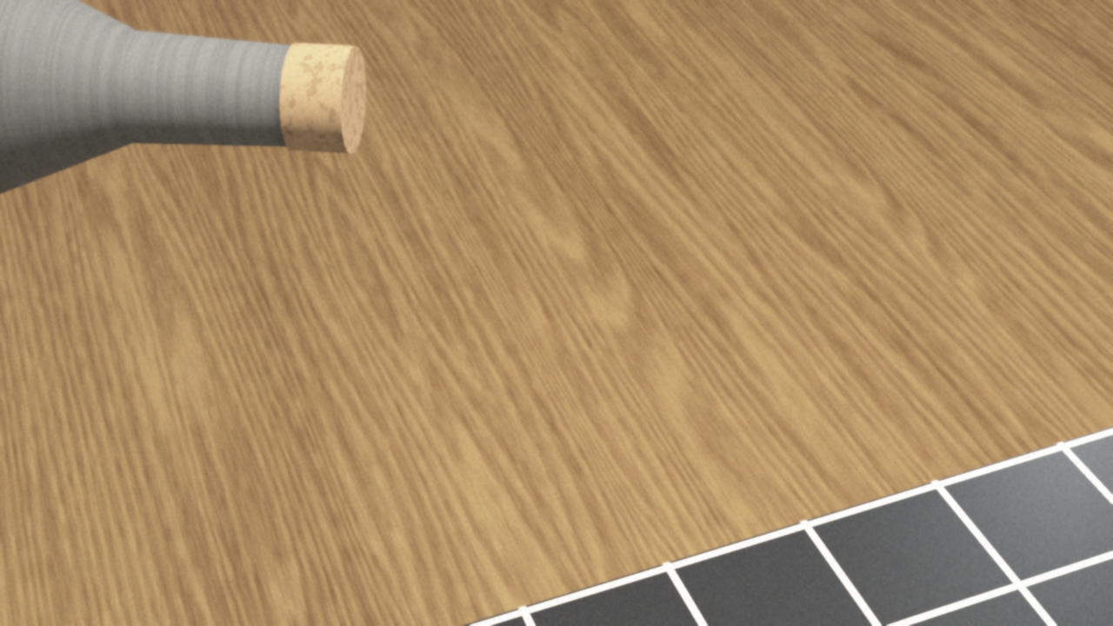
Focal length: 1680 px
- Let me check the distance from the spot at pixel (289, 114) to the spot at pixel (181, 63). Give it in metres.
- 0.03 meters or so.
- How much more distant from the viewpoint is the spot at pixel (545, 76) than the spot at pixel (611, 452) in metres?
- I'd say 0.71 meters.
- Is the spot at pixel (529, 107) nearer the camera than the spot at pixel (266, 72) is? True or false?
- false
